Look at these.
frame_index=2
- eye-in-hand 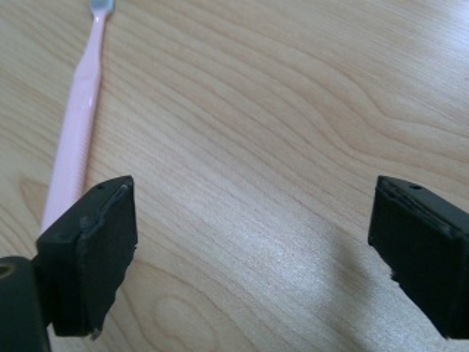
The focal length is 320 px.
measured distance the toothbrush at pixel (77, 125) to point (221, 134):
6.6 cm
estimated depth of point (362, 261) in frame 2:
11.4 cm
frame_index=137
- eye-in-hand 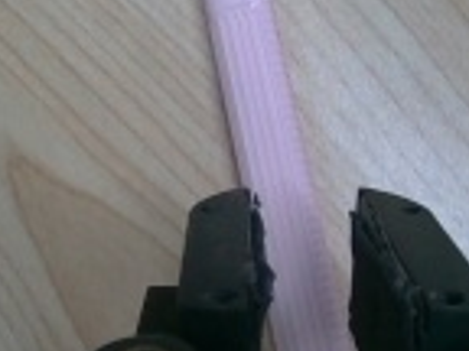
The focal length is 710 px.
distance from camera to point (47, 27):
14.2 cm
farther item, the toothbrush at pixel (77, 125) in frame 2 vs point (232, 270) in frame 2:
the toothbrush at pixel (77, 125) in frame 2
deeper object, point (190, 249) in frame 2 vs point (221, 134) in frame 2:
point (221, 134) in frame 2
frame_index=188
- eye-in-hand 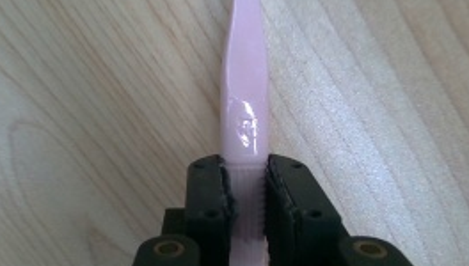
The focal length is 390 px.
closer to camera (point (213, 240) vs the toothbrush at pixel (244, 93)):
point (213, 240)
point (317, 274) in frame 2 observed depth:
11.2 cm
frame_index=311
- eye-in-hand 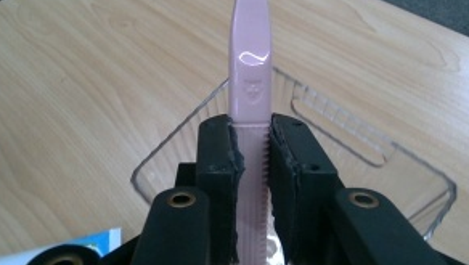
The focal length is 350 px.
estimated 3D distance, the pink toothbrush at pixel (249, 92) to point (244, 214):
3.7 cm
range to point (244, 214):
10.5 cm
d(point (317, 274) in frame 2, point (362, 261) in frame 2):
1.7 cm
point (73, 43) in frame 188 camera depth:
12.2 cm
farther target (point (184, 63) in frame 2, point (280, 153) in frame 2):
point (184, 63) in frame 2
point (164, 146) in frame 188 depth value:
12.4 cm
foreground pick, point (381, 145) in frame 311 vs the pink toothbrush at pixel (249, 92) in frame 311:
the pink toothbrush at pixel (249, 92) in frame 311
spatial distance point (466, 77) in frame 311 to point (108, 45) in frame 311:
34.2 cm
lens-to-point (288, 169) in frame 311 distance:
8.1 cm
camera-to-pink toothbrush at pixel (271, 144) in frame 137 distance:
13.4 cm
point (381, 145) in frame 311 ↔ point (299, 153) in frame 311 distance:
9.1 cm
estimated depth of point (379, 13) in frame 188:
12.5 cm
